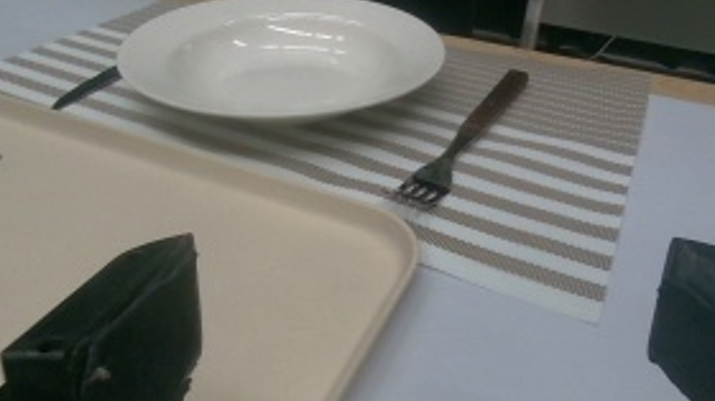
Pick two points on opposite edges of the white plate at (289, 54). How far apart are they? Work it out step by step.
Physical size ≈ 20.5 cm
Opposite edges: (118, 57), (443, 57)
Apparent size = 443 - 118 = 325 px
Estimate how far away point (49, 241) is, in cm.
25.9
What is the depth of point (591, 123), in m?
0.369
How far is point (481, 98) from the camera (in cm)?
39.4
